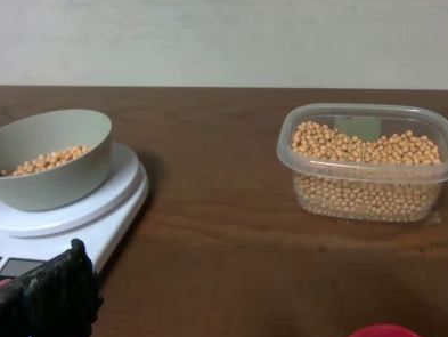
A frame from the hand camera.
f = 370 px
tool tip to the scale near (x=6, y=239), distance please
32.0 centimetres

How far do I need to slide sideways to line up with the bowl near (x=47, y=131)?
left 23.0 centimetres

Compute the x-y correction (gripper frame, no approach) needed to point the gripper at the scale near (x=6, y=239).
left 22.8 centimetres and down 13.3 centimetres

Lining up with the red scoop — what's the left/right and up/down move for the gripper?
right 5.8 centimetres and down 11.7 centimetres

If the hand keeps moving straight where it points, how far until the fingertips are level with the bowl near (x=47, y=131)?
27.4 centimetres

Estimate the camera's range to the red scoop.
21.3 centimetres

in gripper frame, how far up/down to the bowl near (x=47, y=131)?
down 7.2 centimetres

